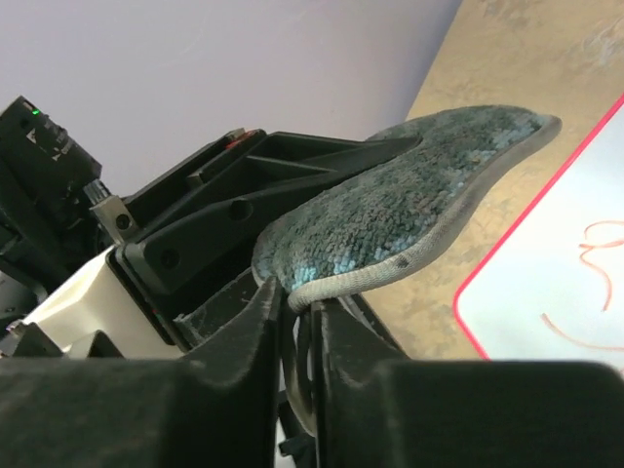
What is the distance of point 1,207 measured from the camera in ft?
0.658

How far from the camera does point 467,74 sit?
1.644 feet

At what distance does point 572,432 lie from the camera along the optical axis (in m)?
0.032

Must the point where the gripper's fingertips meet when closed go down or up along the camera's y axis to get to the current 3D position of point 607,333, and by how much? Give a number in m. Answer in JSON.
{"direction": "down", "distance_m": 0.047}

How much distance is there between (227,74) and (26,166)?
1.143ft

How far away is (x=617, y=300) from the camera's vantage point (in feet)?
1.041

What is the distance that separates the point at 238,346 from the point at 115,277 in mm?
103

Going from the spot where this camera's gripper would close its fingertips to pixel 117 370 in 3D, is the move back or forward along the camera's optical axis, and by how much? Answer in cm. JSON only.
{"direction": "back", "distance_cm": 11.5}

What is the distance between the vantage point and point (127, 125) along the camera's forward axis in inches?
19.56

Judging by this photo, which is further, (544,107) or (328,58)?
(328,58)

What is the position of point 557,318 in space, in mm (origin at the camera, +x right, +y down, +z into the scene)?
(203, 70, 354)

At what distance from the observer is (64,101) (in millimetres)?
464

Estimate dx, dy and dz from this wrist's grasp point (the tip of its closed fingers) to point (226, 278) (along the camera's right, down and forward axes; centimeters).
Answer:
(-2.9, -1.0, 2.7)

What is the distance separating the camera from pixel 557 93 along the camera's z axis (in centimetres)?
39.7

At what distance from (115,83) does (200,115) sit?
10.0cm

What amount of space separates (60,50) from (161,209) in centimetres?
37.1

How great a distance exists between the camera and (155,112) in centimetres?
50.0

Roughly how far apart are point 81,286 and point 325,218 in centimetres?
9.7

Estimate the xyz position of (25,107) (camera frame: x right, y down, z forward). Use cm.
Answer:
(-13.8, -6.1, 19.9)

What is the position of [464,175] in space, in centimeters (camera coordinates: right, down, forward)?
(5.0, -1.9, 14.0)

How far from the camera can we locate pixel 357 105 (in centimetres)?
57.9

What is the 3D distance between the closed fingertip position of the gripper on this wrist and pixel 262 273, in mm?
19

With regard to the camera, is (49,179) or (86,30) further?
(86,30)

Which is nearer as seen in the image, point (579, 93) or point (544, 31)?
point (579, 93)

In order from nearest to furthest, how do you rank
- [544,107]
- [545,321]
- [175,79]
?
[545,321]
[544,107]
[175,79]

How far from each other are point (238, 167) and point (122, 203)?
0.053m

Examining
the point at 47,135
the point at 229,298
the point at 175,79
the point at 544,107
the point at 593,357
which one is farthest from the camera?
the point at 175,79
